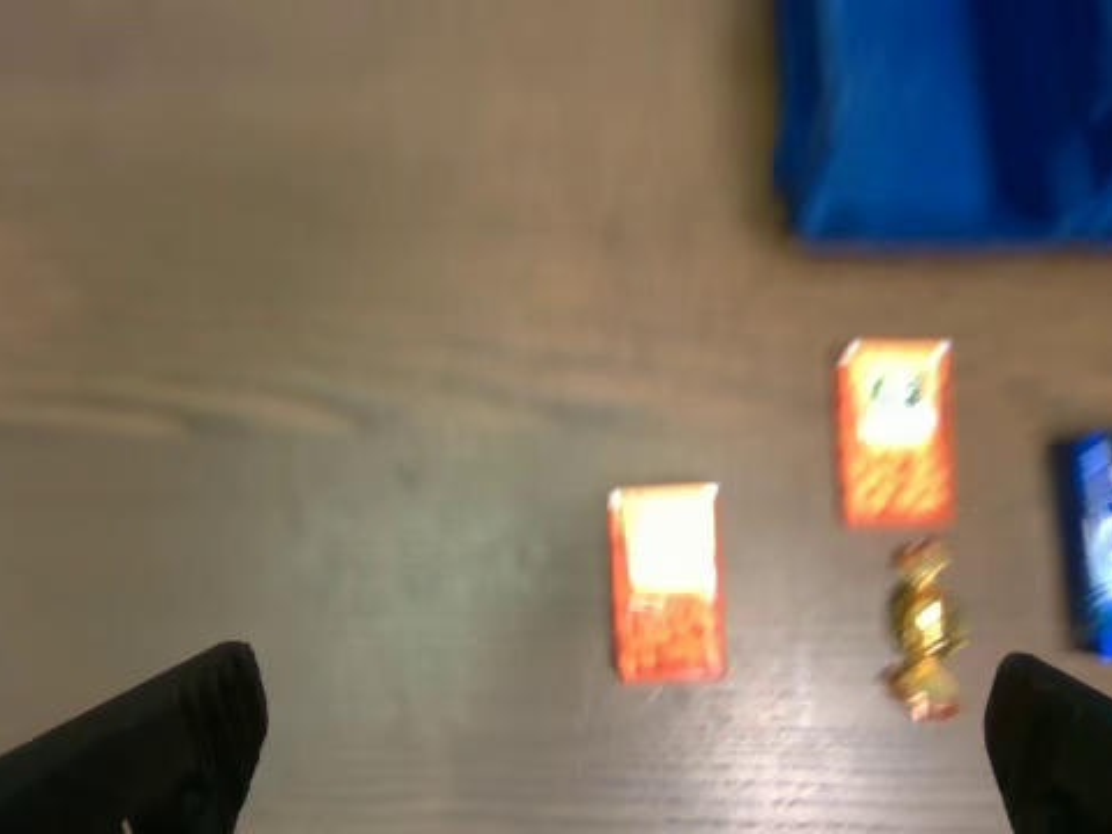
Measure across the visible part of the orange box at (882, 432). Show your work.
Real span: about 4.1 cm
Opposite edges: (839, 432), (950, 432)
Apparent span = 950 - 839 = 111 px
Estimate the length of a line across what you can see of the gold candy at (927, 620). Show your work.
Real span: about 6.3 cm
Opposite edges: (924, 719), (930, 541)
Apparent span = sqrt((930 - 924)^2 + (719 - 541)^2) = 178 px
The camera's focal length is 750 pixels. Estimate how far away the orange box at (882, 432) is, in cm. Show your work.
Distance = focal length * real span / apparent span = 750 * 4.1 / 111 = 27.7 cm
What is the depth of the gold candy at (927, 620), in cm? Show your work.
Distance = focal length * real span / apparent span = 750 * 6.3 / 178 = 26.5 cm
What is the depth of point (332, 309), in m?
0.291
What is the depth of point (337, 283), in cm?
29.3
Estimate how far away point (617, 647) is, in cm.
26.4
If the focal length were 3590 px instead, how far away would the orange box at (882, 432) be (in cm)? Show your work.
Distance = focal length * real span / apparent span = 3590 * 4.1 / 111 = 132.6 cm
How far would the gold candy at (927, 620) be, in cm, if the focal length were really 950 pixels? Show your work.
Distance = focal length * real span / apparent span = 950 * 6.3 / 178 = 33.6 cm
